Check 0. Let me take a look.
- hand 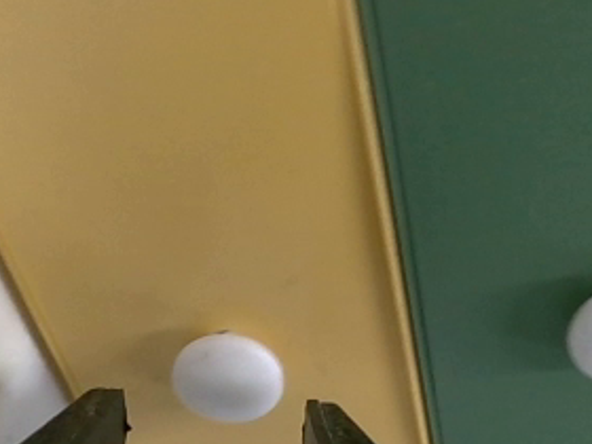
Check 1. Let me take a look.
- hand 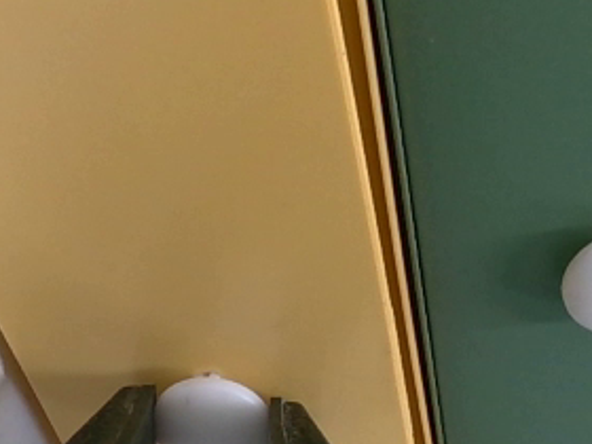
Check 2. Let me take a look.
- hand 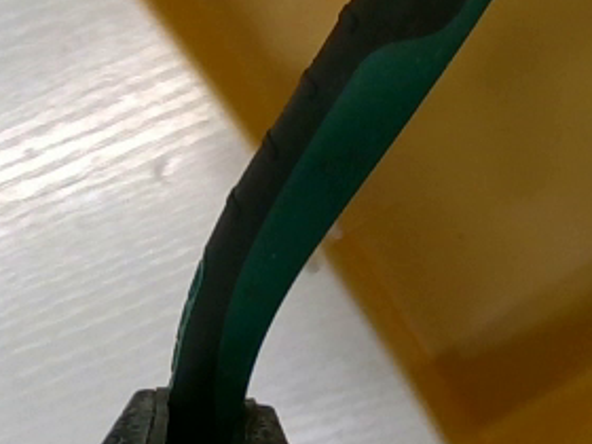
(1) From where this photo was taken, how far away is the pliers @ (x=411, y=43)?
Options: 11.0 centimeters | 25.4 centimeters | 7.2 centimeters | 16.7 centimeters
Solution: 11.0 centimeters
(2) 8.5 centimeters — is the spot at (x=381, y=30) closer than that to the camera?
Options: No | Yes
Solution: No
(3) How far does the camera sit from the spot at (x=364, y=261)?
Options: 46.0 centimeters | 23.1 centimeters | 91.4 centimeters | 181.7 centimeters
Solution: 23.1 centimeters
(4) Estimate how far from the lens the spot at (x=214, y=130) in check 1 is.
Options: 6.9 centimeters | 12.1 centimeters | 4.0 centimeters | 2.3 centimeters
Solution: 12.1 centimeters
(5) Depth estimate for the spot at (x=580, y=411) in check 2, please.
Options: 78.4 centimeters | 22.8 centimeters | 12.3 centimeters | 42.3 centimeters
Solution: 22.8 centimeters
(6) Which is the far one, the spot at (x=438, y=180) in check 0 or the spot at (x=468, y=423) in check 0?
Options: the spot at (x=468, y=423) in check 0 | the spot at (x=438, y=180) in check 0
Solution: the spot at (x=468, y=423) in check 0
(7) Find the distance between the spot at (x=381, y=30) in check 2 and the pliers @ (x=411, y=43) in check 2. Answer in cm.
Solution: 0.4 centimeters
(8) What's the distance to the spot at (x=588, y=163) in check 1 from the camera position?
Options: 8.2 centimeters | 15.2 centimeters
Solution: 15.2 centimeters
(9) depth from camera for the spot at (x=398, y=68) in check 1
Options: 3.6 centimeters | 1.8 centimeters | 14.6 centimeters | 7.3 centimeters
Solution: 14.6 centimeters
